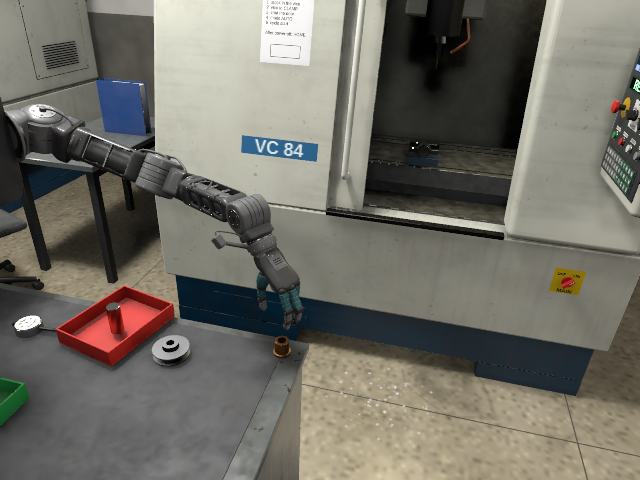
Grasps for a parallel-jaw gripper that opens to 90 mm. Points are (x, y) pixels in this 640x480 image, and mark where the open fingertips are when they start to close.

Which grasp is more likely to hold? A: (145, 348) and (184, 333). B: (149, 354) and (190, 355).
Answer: B

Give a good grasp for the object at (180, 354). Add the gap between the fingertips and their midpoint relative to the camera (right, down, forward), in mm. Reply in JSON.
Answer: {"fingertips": [[150, 355], [192, 347]], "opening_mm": 90, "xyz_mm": [-328, 246, 1067]}

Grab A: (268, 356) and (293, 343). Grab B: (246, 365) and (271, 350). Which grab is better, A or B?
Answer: A

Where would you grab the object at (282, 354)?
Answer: [[270, 350], [294, 350]]

